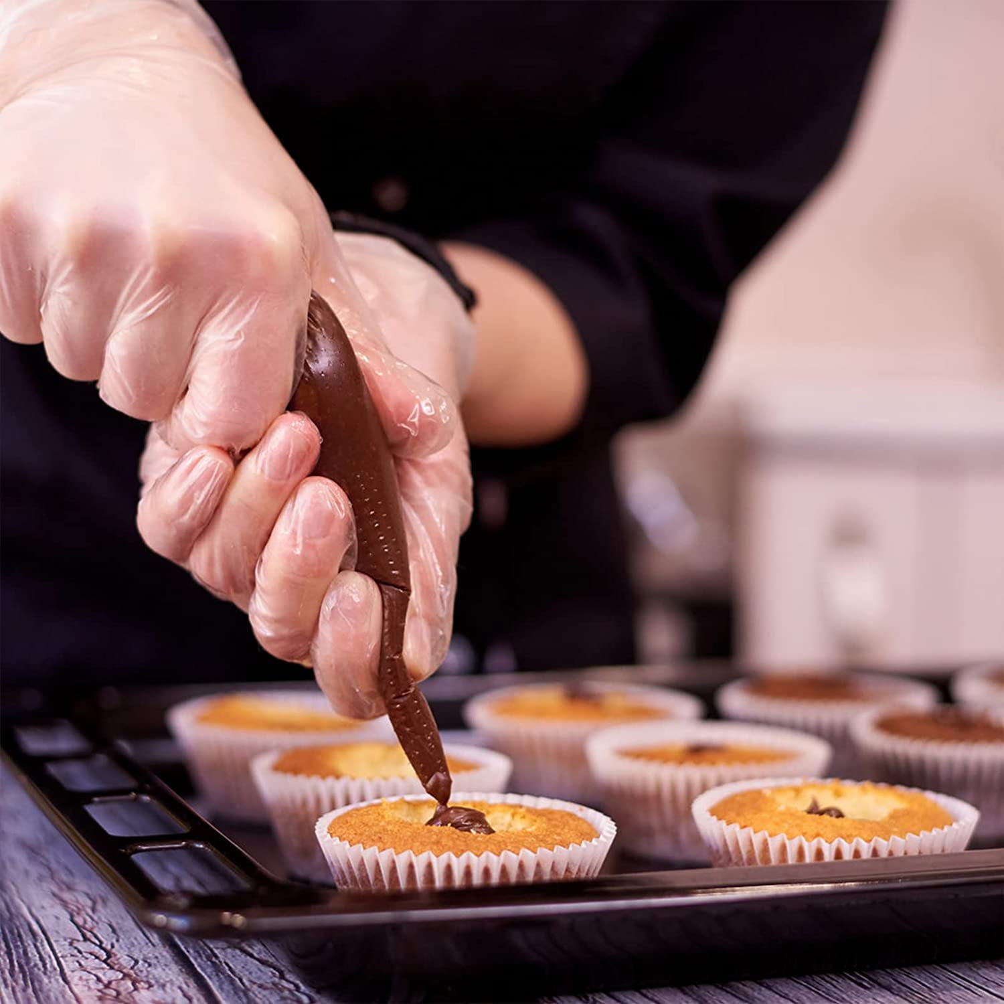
The 3D distance between the piping bag located at (375, 537) and the cupcake top located at (446, 839) comes to 7.4 centimeters.
Judging from the image, the cupcake top located at (446, 839) is about 6.5 centimeters long.
The longest visible dimension of the white paper cupcake liner located at (466, 863) is 6.7 centimeters.
